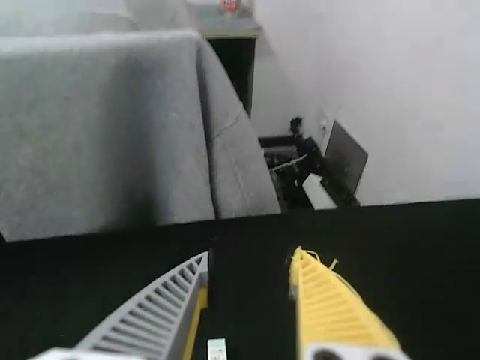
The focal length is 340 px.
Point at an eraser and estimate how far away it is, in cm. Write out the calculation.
Pixel: (216, 349)
Edge pixels: (207, 348), (226, 348)
Size in pixels = 226 - 207 = 19 px
Actual size ~ 1.8 cm
Distance from the camera = focal length * actual size / size in pixels = 340 * 1.8 / 19 = 32.2 cm
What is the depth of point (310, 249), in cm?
40.4
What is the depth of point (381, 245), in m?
0.412
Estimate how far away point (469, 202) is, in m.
0.474
